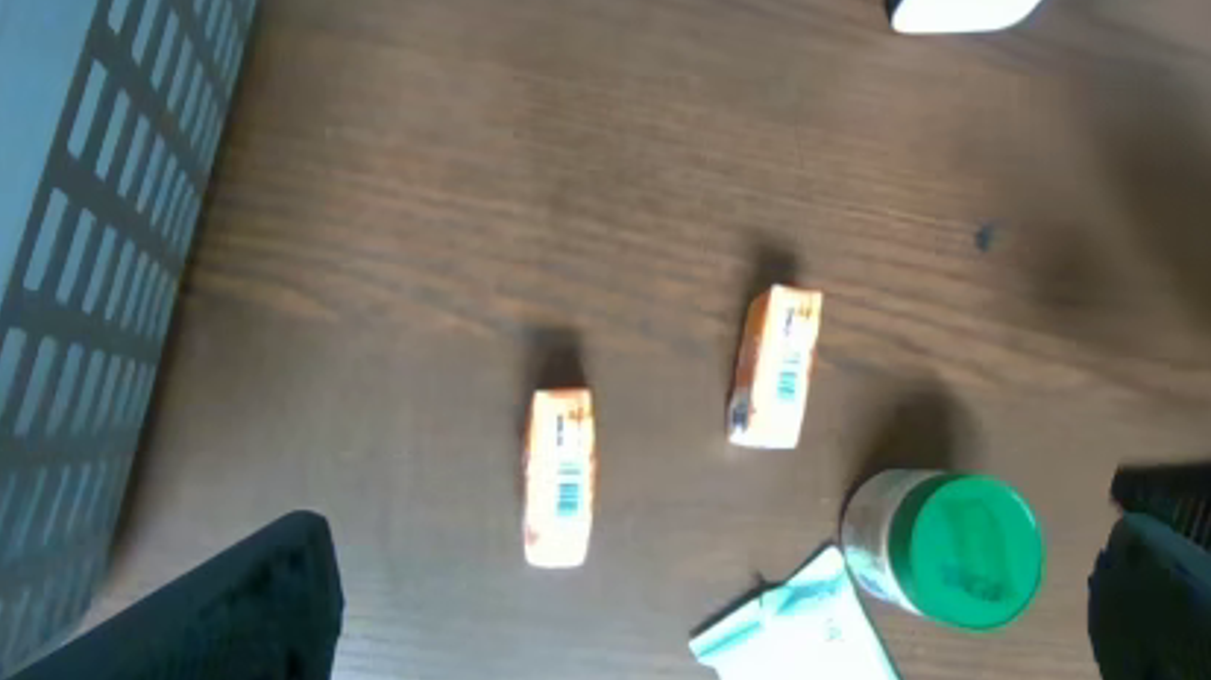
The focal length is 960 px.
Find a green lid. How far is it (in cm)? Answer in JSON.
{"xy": [966, 526], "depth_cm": 40.7}
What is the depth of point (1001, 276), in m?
0.545
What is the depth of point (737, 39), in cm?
53.7
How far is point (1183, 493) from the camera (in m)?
0.338
